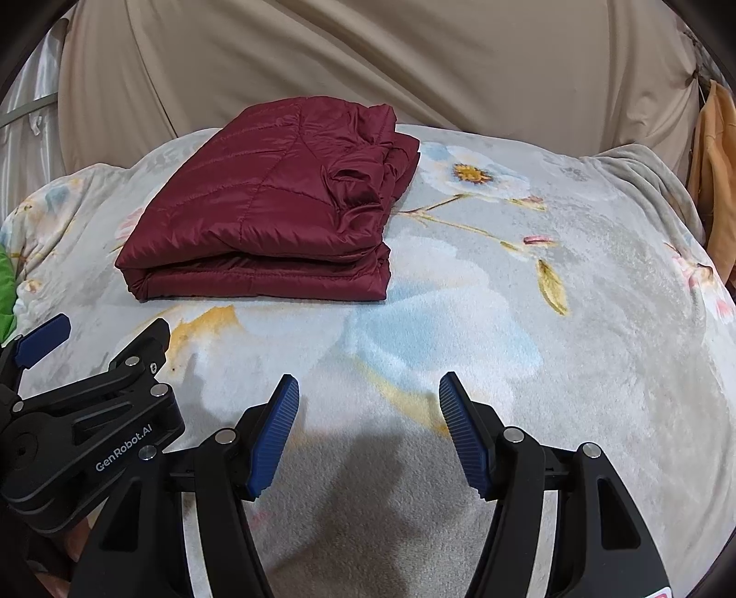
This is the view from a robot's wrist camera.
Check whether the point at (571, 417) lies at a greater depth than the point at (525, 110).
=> no
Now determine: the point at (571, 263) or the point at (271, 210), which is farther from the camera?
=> the point at (571, 263)
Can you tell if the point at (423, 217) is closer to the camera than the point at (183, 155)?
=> yes
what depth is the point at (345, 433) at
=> about 0.144 m
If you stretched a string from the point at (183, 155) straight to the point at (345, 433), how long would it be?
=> about 0.640 m
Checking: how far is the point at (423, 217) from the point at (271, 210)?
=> about 0.178 m
